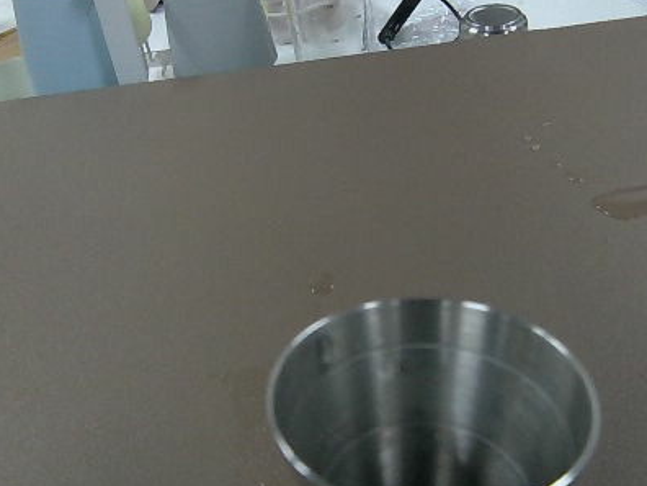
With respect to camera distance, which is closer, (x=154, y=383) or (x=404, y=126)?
(x=154, y=383)

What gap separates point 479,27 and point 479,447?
48.3 cm

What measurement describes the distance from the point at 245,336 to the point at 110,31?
283mm

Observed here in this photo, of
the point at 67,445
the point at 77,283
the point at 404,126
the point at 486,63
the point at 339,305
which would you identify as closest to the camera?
the point at 67,445

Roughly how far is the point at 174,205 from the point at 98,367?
101 millimetres

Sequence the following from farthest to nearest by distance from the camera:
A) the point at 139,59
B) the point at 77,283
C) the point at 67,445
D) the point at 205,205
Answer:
the point at 139,59 > the point at 205,205 > the point at 77,283 > the point at 67,445

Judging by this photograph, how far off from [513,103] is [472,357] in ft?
0.81

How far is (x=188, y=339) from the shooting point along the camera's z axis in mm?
297

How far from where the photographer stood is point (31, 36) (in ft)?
1.67

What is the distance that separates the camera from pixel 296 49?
53.6 centimetres

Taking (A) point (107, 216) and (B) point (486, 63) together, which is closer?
(A) point (107, 216)

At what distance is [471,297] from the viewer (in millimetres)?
293

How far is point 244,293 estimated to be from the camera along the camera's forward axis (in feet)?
1.03

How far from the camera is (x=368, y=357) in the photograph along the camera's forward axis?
18.8 cm

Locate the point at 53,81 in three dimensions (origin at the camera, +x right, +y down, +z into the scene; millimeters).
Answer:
(-185, -111, 525)

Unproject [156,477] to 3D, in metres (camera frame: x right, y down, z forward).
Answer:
(-0.054, 0.075, 0.250)

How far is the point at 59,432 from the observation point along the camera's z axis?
0.887ft

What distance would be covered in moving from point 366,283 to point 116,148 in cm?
18.5

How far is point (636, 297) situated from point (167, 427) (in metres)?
0.18

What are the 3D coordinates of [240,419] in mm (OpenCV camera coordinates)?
(-28, 60, 263)

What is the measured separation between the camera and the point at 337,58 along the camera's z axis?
0.47m

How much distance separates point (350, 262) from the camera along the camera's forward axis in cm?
31.9

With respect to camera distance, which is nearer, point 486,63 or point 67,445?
point 67,445
